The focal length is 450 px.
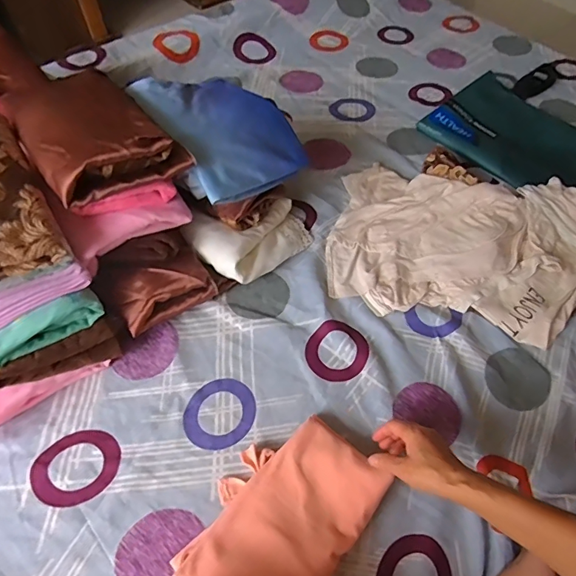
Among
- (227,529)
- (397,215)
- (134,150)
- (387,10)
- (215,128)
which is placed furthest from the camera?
(387,10)

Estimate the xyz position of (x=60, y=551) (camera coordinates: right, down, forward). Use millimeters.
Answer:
(-242, 284, 486)

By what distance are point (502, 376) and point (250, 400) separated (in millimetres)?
348

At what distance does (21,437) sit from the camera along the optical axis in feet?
1.845

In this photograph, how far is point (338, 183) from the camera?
2.691ft

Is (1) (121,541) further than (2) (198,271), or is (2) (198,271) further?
(2) (198,271)

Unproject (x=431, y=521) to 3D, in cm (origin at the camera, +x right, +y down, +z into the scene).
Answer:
(16.7, 27.2, 48.1)

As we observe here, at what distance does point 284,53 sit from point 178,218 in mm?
647

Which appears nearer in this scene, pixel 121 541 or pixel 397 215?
pixel 121 541

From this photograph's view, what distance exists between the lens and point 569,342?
2.008 feet

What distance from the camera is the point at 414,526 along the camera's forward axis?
1.580 feet

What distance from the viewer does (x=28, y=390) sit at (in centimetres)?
56.2

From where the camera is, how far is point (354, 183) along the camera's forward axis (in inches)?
31.98

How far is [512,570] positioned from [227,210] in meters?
0.559

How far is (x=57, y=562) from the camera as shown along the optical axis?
0.479 metres

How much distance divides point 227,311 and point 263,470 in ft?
0.802

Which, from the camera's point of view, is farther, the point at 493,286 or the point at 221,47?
the point at 221,47

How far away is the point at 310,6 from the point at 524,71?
0.518 meters

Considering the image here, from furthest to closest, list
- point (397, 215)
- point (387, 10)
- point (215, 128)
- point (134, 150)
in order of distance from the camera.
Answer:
point (387, 10) → point (397, 215) → point (215, 128) → point (134, 150)

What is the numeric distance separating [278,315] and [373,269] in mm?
164

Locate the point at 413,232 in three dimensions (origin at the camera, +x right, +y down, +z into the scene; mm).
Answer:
(207, -89, 725)

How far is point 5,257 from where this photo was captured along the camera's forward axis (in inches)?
19.48

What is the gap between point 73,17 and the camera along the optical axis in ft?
5.340
